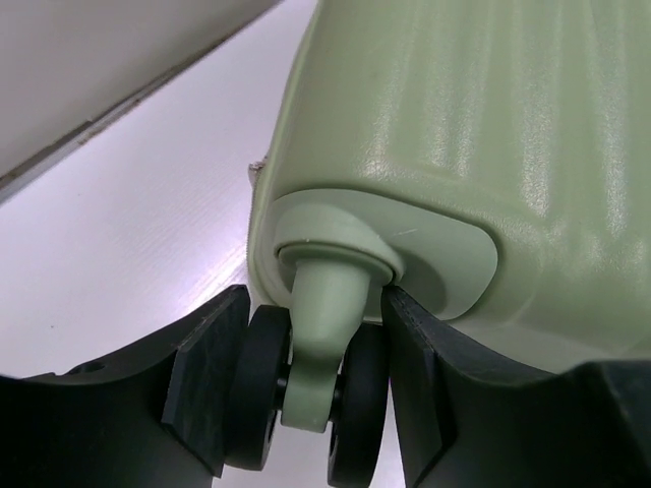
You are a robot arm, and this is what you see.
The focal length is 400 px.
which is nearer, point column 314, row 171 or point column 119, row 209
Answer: Point column 314, row 171.
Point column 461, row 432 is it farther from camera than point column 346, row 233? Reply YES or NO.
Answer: NO.
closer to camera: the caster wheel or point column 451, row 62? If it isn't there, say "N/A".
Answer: The caster wheel.
